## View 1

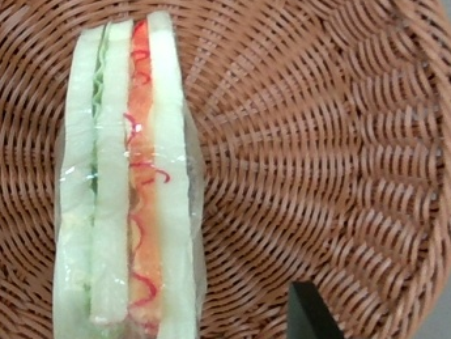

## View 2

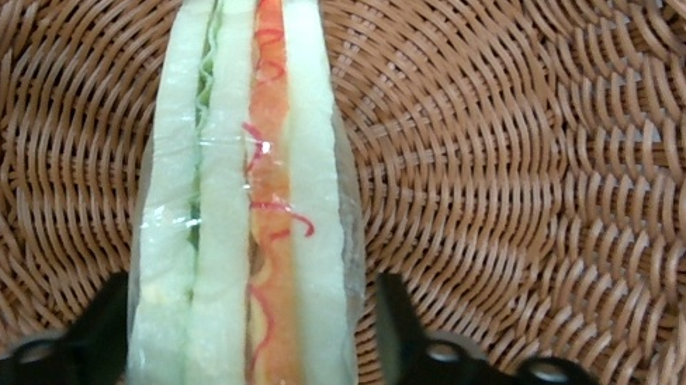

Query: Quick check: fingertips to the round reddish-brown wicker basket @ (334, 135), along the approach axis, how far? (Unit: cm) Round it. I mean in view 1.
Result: 11 cm from the fingertips.
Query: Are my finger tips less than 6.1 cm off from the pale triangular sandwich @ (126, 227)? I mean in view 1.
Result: yes
